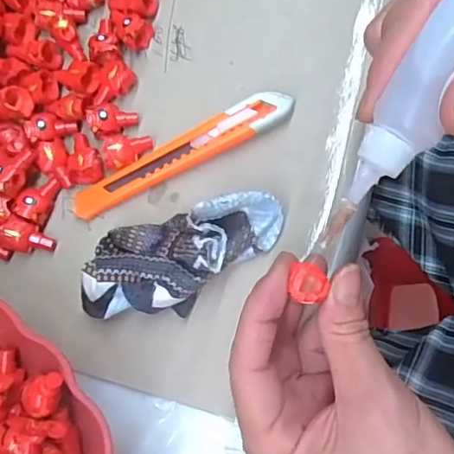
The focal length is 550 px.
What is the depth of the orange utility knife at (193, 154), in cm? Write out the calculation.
Edge pixels: (72, 207), (292, 98)
Physical size across the view ≈ 12.3 cm
Size in pixels = √((292 − 72)² + (207 − 98)²) = 246 px
Distance from the camera = focal length × physical size / size in pixels = 550 × 12.3 / 246 = 27.5 cm
